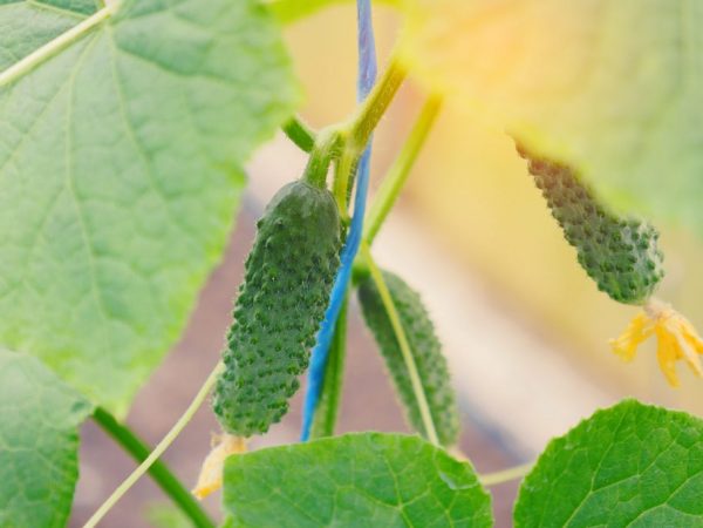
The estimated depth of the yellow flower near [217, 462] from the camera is 0.605 m.
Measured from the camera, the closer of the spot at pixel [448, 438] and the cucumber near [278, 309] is the cucumber near [278, 309].
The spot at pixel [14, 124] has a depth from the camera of 0.480 m.
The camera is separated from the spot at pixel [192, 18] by 0.456 m.
